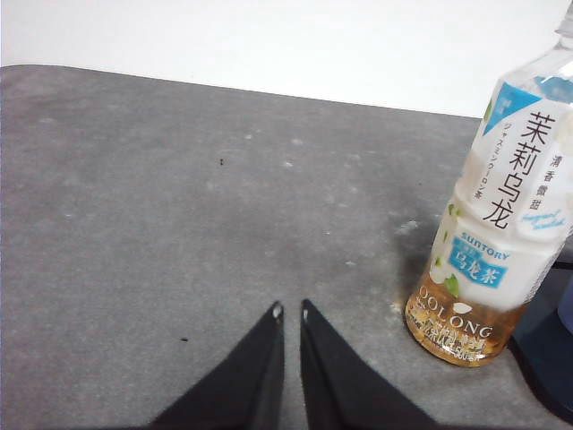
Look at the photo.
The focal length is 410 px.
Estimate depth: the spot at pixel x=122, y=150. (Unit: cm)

Its depth is about 44.4 cm.

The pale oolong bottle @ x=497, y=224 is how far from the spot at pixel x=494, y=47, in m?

Close to 0.604 m.

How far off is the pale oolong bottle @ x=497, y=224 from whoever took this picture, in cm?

It's about 19.9 cm away.

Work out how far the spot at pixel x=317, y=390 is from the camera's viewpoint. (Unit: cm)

About 8.9 cm.

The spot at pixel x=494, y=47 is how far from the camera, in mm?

678 mm from the camera.

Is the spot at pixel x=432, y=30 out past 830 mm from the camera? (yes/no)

No

